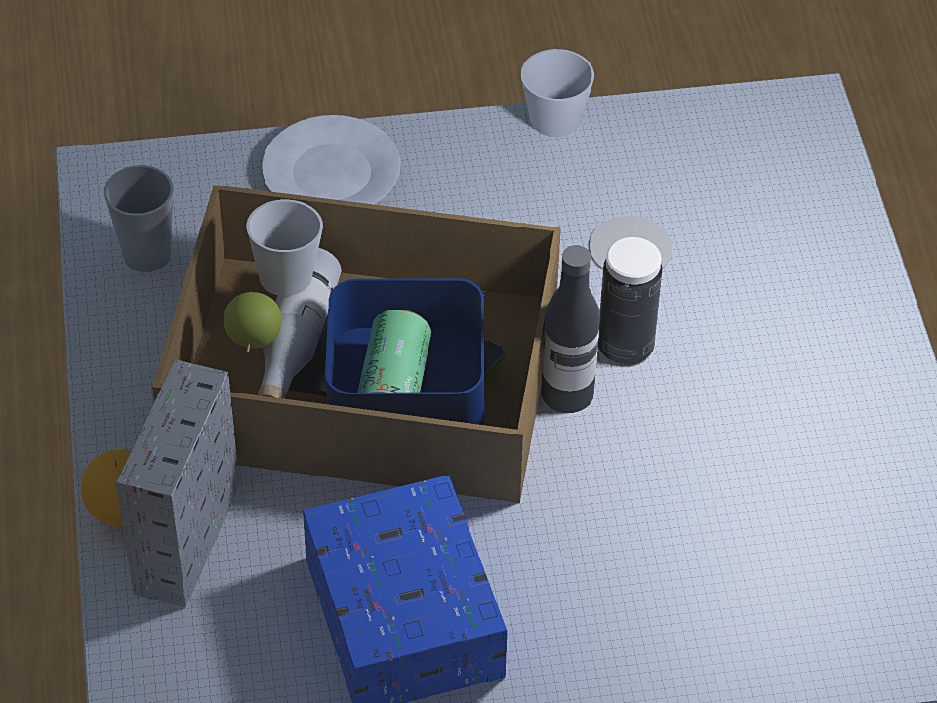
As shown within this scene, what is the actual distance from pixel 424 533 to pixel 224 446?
9.21 inches

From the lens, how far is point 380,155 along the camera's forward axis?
3118 mm

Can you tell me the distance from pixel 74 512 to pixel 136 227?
104.3cm

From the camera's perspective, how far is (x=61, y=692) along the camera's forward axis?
144.78 inches

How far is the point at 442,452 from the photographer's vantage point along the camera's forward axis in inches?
108.40

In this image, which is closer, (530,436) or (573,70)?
(530,436)

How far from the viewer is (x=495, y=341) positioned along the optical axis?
9.655 ft

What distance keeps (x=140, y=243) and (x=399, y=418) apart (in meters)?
0.434

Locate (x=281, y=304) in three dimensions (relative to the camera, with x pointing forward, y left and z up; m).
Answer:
(2.880, 0.209, 0.053)

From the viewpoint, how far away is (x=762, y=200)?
309.2cm

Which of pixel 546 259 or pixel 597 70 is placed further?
pixel 597 70

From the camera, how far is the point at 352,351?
2.891 m

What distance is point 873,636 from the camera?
8.842 feet

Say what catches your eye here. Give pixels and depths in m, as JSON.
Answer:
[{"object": "bin", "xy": [446, 351], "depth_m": 2.890}, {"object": "jar", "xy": [630, 300], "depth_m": 2.834}]

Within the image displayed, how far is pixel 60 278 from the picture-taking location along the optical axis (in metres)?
4.179

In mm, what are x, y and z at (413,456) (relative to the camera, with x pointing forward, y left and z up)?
(2767, 59, -113)

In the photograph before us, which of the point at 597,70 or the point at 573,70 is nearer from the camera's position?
the point at 573,70

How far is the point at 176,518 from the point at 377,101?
1.956 metres
